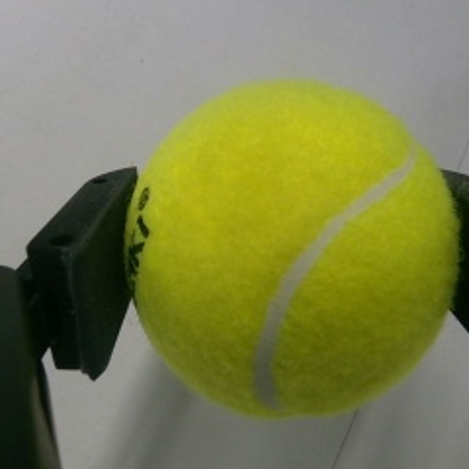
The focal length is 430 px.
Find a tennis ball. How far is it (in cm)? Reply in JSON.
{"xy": [292, 227], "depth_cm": 5.4}
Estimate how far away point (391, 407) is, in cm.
14.4
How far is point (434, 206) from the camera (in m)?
0.06
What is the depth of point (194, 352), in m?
0.06
